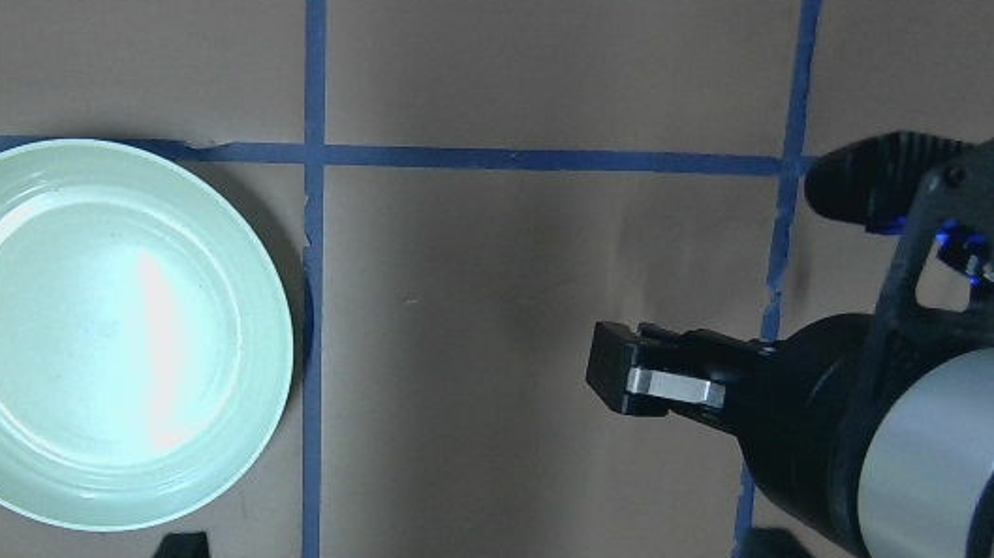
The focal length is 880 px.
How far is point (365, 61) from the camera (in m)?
0.42
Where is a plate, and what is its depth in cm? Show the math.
Location: (0, 329)
Edges: (91, 139), (91, 530)
Size in pixels = 530 - 139 = 391 px
Actual size: about 19.3 cm
Distance = focal length * actual size / size in pixels = 880 * 19.3 / 391 = 43.4 cm
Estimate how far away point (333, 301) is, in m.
0.45
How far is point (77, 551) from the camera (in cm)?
48.0
